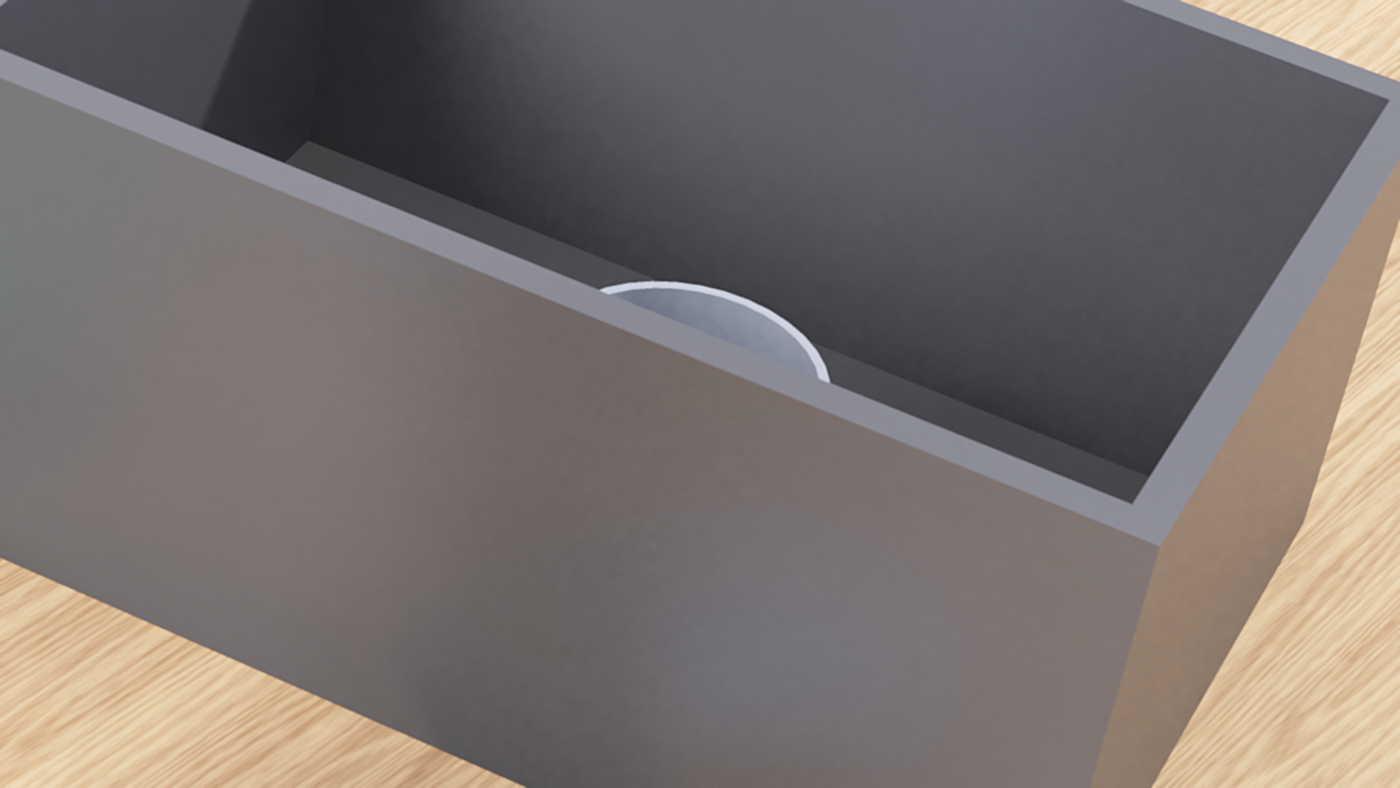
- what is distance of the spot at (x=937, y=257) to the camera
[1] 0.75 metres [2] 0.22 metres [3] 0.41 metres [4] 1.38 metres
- 4
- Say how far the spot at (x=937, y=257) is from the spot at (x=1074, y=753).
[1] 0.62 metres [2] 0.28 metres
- 2
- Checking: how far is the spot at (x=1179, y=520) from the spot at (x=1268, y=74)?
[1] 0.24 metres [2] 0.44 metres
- 1
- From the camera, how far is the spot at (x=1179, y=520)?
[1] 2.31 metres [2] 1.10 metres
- 2
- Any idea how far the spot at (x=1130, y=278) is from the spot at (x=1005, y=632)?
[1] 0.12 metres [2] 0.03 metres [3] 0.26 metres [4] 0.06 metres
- 3
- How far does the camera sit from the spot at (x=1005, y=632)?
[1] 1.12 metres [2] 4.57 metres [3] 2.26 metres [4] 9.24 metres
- 1
